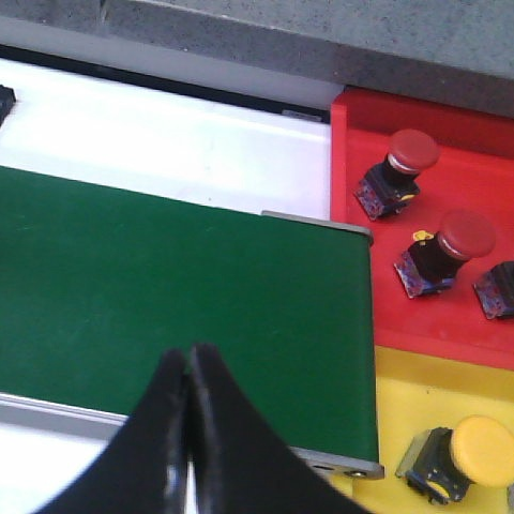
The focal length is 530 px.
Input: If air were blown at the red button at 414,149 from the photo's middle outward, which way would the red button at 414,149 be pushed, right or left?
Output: right
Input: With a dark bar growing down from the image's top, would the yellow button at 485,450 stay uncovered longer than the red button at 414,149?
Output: yes
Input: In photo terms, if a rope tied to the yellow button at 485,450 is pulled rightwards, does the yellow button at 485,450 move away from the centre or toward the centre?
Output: away from the centre
